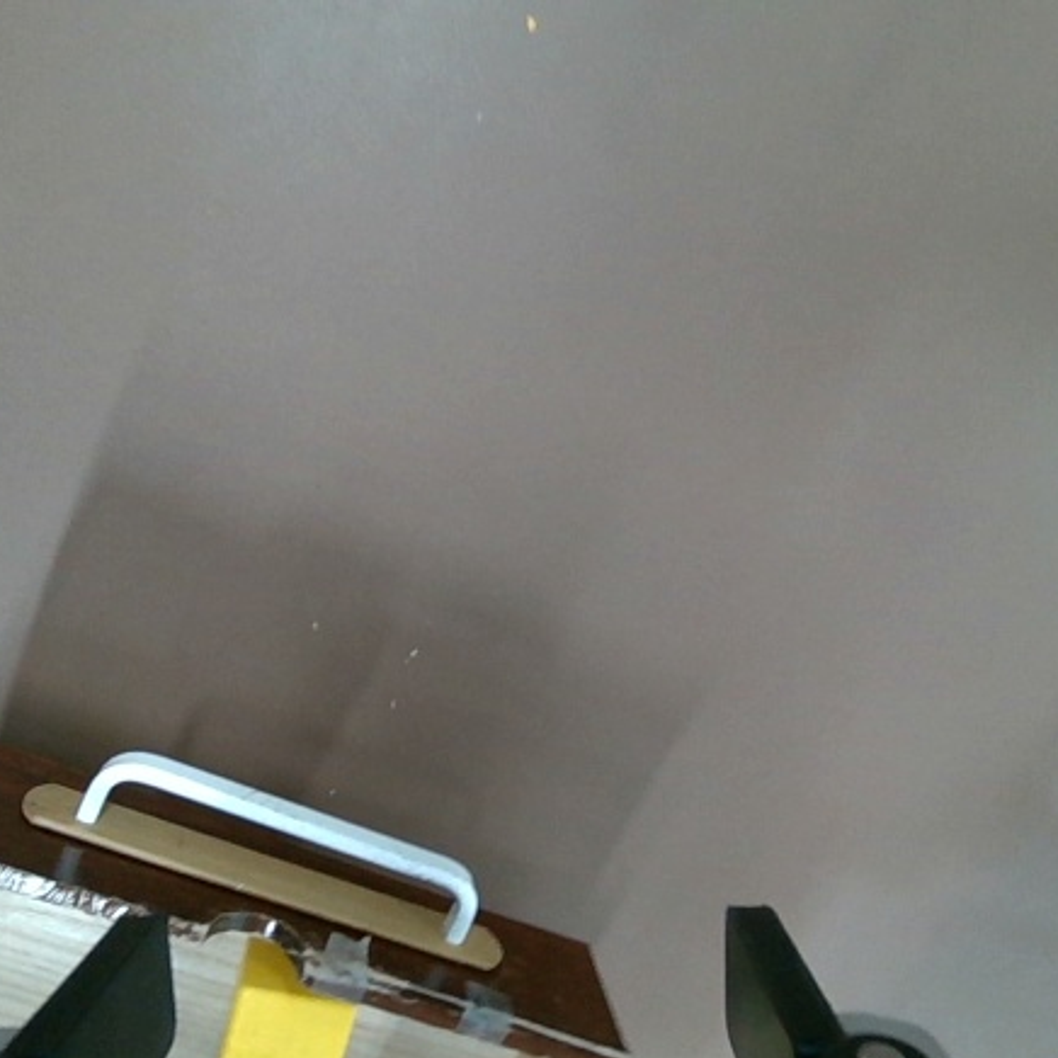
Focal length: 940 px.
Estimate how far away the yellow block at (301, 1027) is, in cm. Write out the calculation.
Real span: about 4.9 cm
Opposite edges: (232, 1010), (350, 1040)
Span in the image = sqrt((350 - 232)^2 + (1040 - 1010)^2) = 122 px
Depth = focal length * real span / span in the image = 940 * 4.9 / 122 = 37.8 cm
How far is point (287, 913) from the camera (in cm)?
37.2
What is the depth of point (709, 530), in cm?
51.2
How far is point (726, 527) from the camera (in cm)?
51.2
